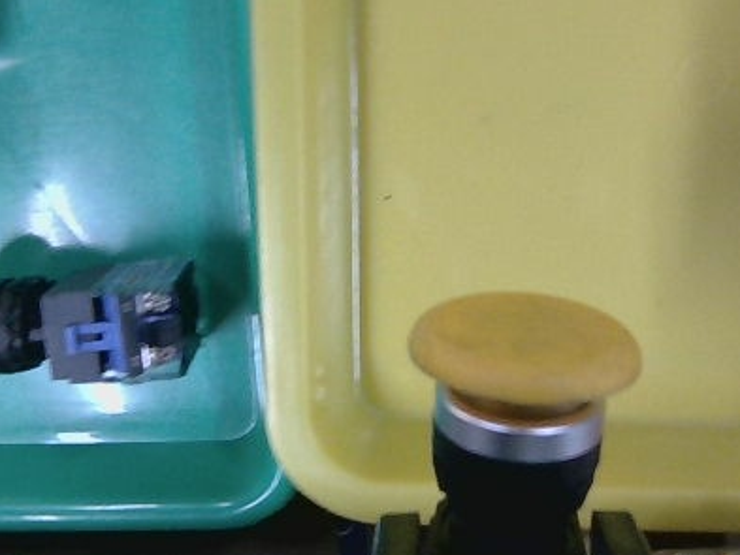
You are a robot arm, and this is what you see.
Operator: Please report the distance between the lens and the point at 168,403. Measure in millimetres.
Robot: 309 millimetres
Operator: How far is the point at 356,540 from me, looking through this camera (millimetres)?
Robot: 302 millimetres
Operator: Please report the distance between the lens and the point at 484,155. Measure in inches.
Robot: 10.7 inches
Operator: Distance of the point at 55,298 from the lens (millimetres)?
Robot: 264 millimetres
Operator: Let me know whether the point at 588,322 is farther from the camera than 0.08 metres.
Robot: Yes
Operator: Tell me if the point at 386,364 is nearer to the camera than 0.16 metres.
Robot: No
